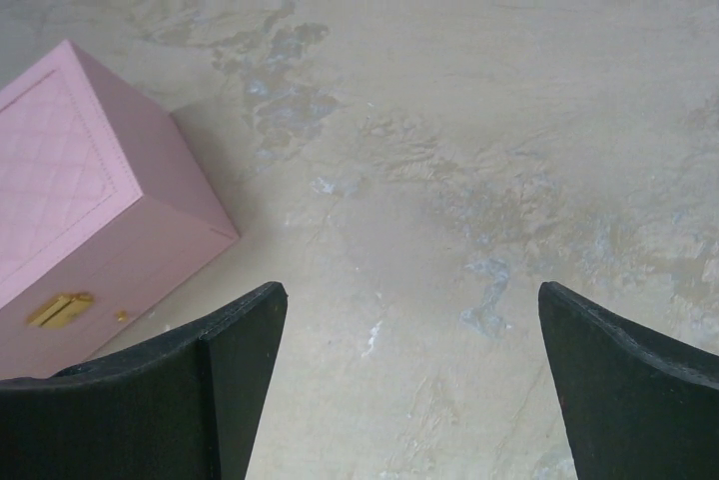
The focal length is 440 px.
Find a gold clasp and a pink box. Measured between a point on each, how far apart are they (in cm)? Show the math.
Gold clasp: at (67, 305), depth ~ 30.7 cm
Pink box: at (109, 224), depth ~ 28.0 cm
Gap across the image ~ 7.5 cm
Depth gap = 30.7 - 28.0 = 2.7 cm
Total distance = sqrt(gap across the image**2 + depth gap**2) = sqrt(7.5**2 + 2.7**2) = 8.0 cm
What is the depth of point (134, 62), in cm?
46.3
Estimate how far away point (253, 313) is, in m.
0.12
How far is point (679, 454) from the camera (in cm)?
7.1
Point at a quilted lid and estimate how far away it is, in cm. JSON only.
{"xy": [59, 179], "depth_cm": 29.8}
